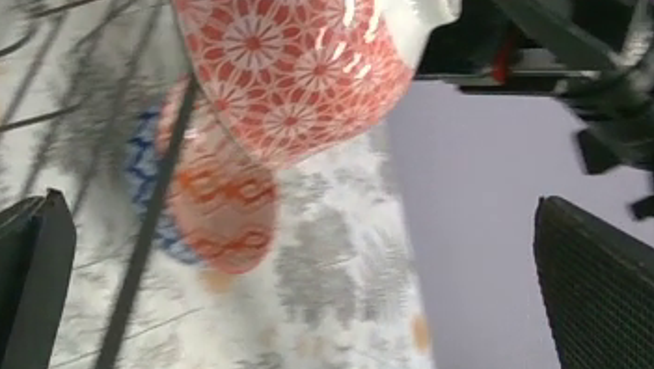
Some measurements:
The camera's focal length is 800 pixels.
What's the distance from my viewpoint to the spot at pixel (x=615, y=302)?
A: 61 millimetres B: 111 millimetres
B
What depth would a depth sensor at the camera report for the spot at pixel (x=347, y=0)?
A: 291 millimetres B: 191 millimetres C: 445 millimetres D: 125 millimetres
B
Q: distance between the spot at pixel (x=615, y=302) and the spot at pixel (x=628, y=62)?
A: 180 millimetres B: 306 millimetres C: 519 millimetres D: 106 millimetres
A
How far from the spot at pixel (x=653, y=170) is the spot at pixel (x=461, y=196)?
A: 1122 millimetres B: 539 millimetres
B
